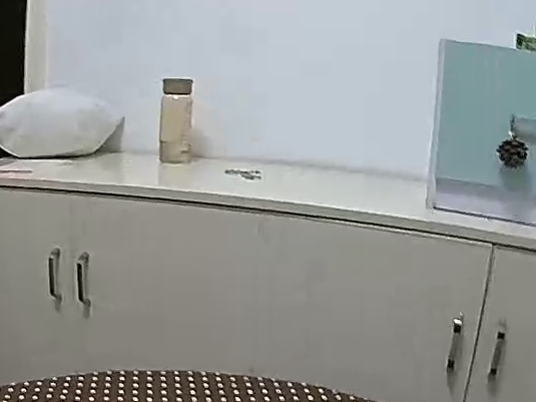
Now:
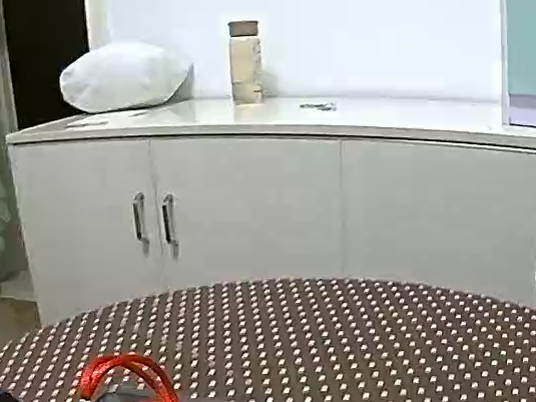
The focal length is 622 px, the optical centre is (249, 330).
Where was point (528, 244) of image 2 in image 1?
[441, 331]
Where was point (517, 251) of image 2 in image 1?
[429, 337]
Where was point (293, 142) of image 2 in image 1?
[212, 212]
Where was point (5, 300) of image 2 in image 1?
out of view
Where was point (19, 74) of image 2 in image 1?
out of view
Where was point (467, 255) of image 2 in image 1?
[378, 338]
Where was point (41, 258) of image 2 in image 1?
out of view
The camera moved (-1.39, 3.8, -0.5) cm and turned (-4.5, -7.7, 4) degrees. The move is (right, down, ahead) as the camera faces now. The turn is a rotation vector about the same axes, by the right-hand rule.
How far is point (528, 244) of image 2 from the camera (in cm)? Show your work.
Match in image 1: (441, 331)
Lens distortion: too large to triangulate
Depth ≈ 90.0 cm
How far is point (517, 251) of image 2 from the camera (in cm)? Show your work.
Match in image 1: (429, 337)
Lens distortion: too large to triangulate
Depth ≈ 91.4 cm
